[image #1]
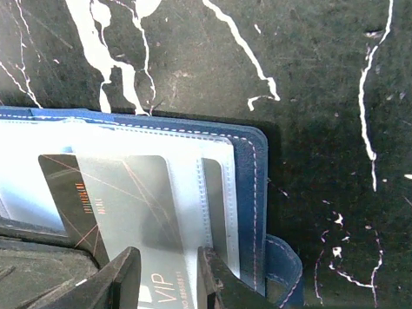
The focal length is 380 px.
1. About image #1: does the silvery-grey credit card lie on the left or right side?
left
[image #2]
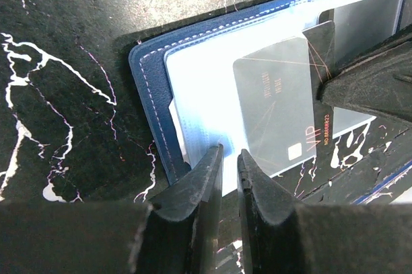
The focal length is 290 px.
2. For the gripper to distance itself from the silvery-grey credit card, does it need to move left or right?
left
